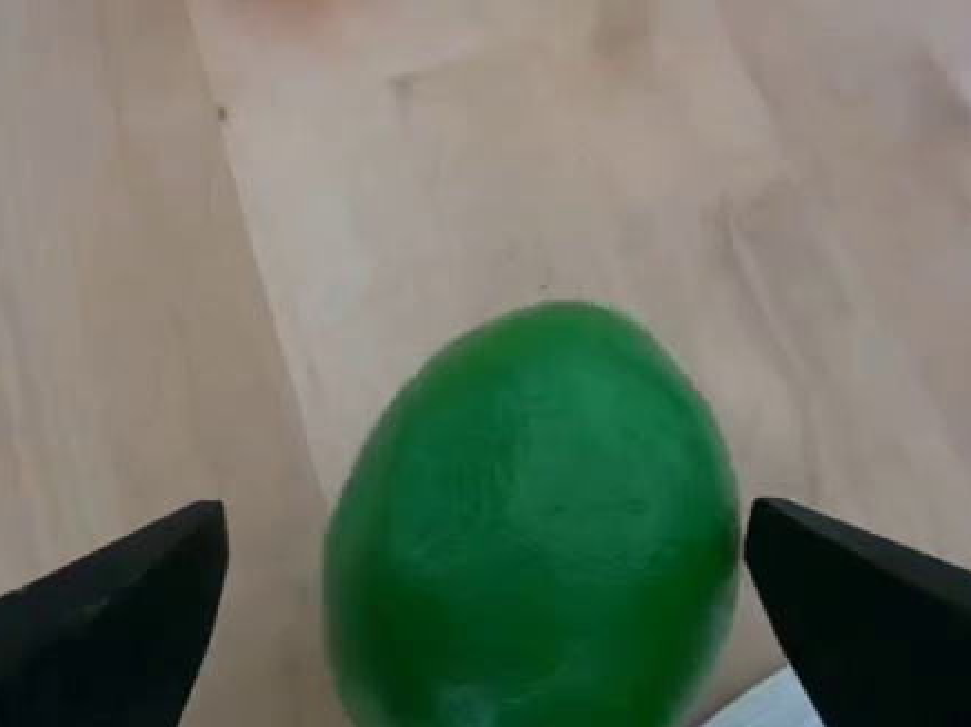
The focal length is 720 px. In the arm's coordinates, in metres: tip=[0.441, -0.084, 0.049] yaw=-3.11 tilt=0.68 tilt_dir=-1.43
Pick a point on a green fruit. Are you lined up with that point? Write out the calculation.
Green fruit: at (534, 543)
Where the gripper would land if lowered vertically: (485, 526)
Error right in the image ≈ 0.007 m
Error up in the image ≈ -0.003 m
Image right, in the arm's axes = (cos(yaw), sin(yaw)) = (cos(-3.11), sin(-3.11)) = (-1.000, -0.032)
Image up, in the arm's axes = (-sin(yaw), cos(yaw)) = (0.032, -1.000)
Move = error right · image right + error up · image up = 0.007 · (-1.000, -0.032) + (-0.003) · (0.032, -1.000) = (-0.007, 0.003) m
Goal = tip + move = (0.441, -0.084) + (-0.007, 0.003) = (0.434, -0.081) m
Distance to move = √((-0.007)² + 0.003²) = 0.008 m
Lined up (within 0.02 m)? 0.008 < 0.02, so yes
